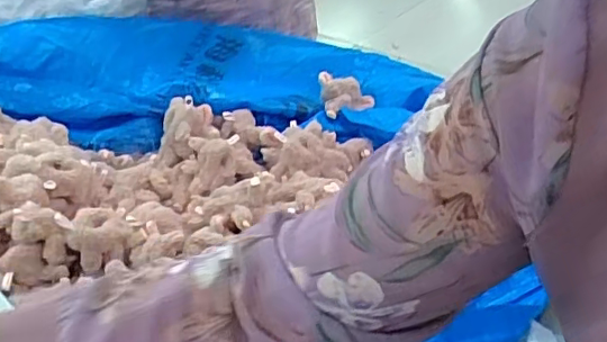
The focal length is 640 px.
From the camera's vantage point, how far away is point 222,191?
3.557 ft

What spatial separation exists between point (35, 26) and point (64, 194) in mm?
401

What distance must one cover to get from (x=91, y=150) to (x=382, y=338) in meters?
0.992

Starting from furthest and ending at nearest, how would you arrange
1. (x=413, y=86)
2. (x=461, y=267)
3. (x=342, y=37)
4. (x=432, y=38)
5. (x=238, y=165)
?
(x=342, y=37)
(x=432, y=38)
(x=413, y=86)
(x=238, y=165)
(x=461, y=267)

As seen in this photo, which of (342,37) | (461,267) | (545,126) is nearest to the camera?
(545,126)

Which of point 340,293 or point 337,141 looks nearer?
point 340,293

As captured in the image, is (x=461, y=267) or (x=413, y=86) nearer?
(x=461, y=267)

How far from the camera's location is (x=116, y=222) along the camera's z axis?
101.2 centimetres

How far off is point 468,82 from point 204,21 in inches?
47.32

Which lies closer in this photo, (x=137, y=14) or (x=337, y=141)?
(x=337, y=141)

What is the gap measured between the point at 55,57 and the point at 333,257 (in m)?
1.108

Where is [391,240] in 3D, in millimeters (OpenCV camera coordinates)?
(45, 35, 323)

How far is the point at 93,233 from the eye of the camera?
96.7 cm

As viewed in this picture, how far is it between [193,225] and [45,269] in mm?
243

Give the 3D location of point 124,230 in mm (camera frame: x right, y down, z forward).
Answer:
(-287, 95, 1020)

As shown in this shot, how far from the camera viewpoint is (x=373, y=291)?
335mm

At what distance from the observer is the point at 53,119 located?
4.125 feet

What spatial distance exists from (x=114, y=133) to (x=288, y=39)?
457 millimetres

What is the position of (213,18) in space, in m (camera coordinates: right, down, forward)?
(-0.207, -0.349, 1.458)

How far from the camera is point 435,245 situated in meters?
0.318

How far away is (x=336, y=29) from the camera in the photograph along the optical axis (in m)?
2.168

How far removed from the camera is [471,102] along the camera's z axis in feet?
0.987

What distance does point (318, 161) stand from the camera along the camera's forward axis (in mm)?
1163
